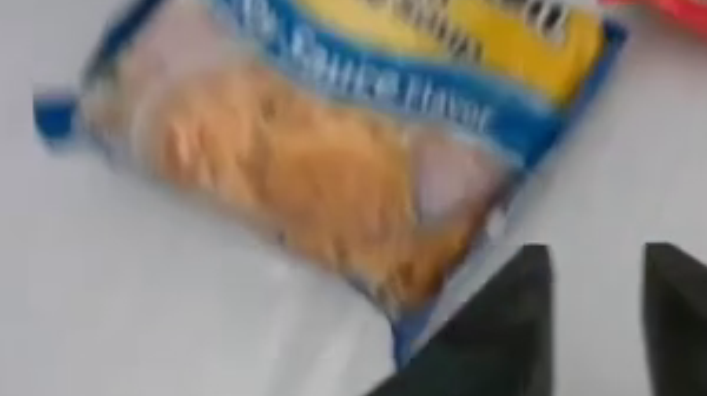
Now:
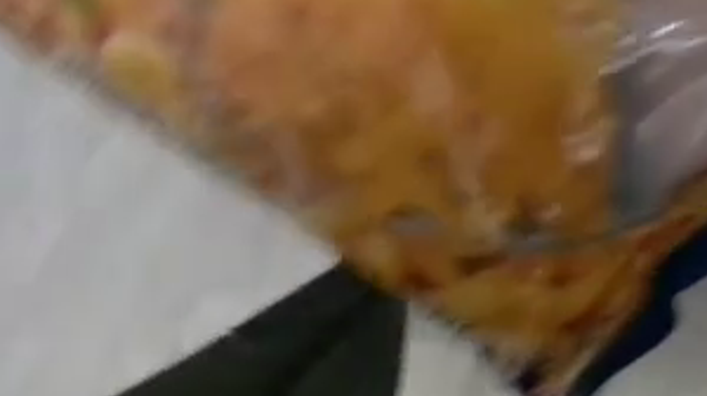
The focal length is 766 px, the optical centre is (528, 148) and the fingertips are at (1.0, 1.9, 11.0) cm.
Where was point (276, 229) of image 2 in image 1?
[268, 257]
